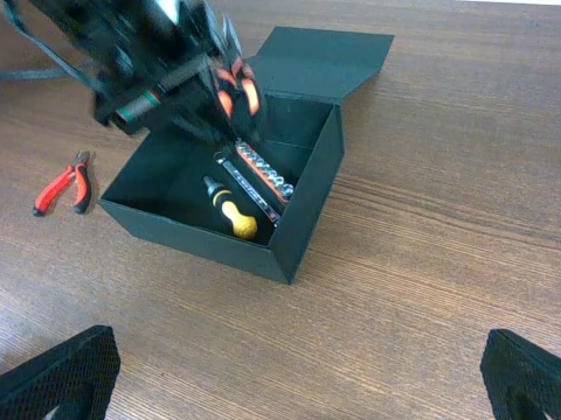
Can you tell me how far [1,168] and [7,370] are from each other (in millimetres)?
318

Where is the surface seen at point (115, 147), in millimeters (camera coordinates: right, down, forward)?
(-237, -90, 556)

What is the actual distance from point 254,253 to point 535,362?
0.930 ft

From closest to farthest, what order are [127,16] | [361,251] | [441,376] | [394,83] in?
[127,16], [441,376], [361,251], [394,83]

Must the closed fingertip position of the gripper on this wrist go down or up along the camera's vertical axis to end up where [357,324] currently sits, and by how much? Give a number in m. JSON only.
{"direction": "down", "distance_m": 0.073}

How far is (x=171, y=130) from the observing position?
45.9 centimetres

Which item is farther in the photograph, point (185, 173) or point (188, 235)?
point (185, 173)

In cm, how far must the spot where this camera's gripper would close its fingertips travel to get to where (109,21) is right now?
22.3

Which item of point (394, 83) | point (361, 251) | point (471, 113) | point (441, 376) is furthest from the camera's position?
point (394, 83)

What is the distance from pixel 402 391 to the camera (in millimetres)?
314

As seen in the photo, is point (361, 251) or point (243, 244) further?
point (361, 251)

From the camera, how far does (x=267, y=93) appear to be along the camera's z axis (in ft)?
1.42

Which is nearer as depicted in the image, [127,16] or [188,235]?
[127,16]

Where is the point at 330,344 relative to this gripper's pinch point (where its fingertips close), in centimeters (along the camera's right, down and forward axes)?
(4.1, 9.0, 25.2)

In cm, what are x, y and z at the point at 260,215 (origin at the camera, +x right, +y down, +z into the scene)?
(-2.3, 0.6, 43.5)

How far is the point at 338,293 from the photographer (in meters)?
0.37

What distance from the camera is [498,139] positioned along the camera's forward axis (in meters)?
0.43

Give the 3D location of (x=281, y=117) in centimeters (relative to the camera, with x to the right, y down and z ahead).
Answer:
(0.1, -11.0, 45.0)

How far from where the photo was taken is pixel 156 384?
361mm

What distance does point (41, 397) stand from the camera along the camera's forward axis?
0.232 feet

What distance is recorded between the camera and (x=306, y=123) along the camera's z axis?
439mm

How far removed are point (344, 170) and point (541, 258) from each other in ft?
0.73

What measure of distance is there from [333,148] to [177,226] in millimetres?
188

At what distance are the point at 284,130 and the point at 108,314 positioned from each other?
287mm

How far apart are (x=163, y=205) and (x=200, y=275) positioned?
0.11 metres

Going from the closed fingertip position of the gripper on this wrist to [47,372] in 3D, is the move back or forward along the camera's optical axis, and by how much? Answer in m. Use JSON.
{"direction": "back", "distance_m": 0.023}

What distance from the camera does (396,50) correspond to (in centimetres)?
55.2
